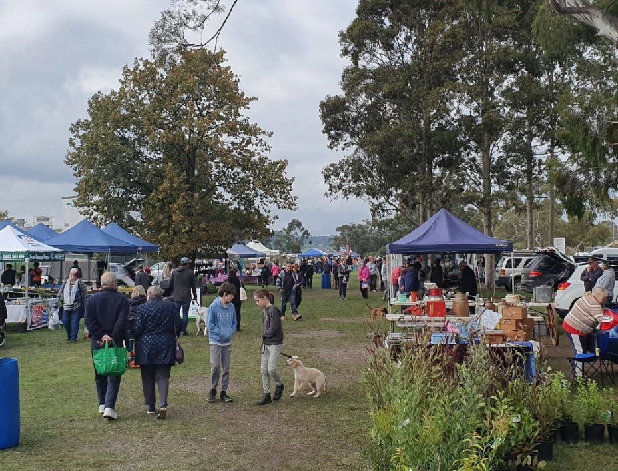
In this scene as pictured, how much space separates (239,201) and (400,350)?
85.7ft

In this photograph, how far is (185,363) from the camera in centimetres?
1136

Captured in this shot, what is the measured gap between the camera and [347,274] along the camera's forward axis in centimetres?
2670

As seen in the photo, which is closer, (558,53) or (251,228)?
(558,53)

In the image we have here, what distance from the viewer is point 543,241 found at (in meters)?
76.4

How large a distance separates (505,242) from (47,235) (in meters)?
18.4

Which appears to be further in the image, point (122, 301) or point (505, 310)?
point (505, 310)

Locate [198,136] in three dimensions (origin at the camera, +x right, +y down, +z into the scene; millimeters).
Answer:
(-5402, -4802, 31703)

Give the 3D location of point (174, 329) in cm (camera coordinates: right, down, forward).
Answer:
(-155, 108, 747)

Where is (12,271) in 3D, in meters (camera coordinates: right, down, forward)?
(-9.23, 1.12, 20.23)

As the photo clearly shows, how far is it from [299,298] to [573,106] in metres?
8.90

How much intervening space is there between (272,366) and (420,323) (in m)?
2.65

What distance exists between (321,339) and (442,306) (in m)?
3.50

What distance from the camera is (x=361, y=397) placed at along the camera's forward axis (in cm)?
847

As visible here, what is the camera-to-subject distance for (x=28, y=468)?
5711 mm

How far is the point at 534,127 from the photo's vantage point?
29656mm

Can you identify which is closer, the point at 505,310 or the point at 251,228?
the point at 505,310

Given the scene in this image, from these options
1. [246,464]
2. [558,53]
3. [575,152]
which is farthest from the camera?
[558,53]

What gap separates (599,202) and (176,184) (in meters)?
19.1

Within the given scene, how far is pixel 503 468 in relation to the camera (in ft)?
16.2

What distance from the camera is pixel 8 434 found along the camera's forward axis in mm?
6305

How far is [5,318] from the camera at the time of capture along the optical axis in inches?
519

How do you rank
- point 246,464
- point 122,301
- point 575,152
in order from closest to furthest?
point 246,464, point 122,301, point 575,152
